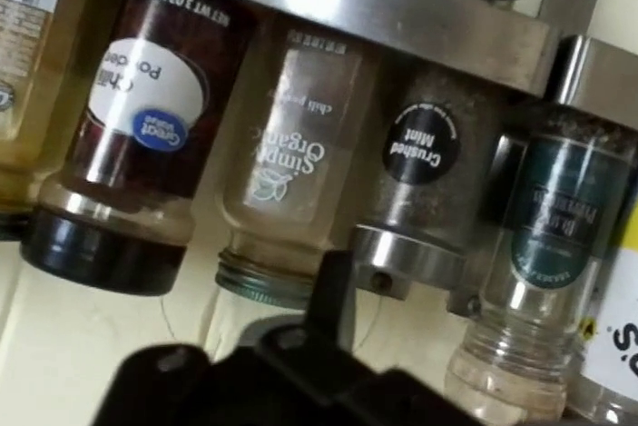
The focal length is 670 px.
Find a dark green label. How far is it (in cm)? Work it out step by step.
Pixel: (570, 182)
Edges: (537, 286), (584, 144)
Size in pixels = sqrt((584 - 537)**2 + (286 - 144)**2) = 150 px
Real size ~ 5.7 cm
Depth = focal length * real size / size in pixels = 670 * 5.7 / 150 = 25.5 cm
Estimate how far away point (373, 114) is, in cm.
24.9
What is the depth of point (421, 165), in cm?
23.6
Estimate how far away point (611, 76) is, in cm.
22.7
